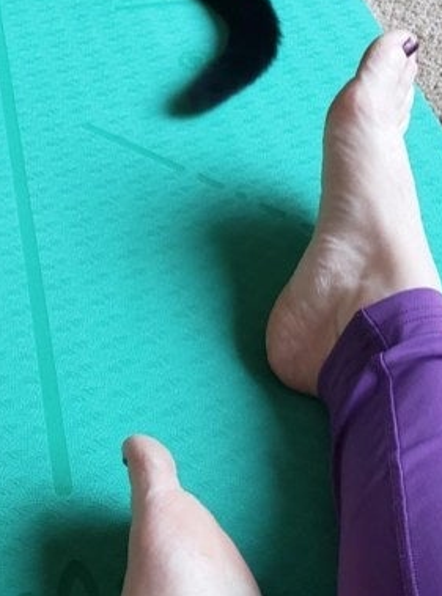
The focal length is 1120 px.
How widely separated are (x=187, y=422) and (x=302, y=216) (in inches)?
9.6

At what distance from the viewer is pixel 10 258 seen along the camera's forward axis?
0.98 meters

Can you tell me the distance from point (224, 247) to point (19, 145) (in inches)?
9.0

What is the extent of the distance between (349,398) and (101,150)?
1.32 feet

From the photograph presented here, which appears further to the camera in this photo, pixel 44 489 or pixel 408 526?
pixel 44 489

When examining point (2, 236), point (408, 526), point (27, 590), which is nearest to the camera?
point (408, 526)

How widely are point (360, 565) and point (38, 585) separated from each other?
24 centimetres

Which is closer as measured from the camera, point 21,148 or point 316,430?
point 316,430

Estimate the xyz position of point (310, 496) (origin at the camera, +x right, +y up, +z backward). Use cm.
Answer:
(6, -14, -86)

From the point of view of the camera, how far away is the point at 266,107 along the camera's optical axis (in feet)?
3.67

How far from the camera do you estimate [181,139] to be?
1088 mm

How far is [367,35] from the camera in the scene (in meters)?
1.20

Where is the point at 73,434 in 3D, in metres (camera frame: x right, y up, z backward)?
(-0.11, -0.10, -0.87)

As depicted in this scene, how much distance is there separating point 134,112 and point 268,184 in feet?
0.53

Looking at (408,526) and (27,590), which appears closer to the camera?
(408,526)

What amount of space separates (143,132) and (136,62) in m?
0.11

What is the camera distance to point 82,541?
0.83m

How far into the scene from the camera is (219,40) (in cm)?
118

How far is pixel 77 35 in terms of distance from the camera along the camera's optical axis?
118 cm

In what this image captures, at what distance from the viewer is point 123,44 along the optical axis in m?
1.17

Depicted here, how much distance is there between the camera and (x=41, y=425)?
877mm

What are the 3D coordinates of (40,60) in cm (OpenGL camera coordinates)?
(-19, 25, -115)

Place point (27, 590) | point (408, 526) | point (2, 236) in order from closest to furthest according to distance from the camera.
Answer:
point (408, 526) → point (27, 590) → point (2, 236)
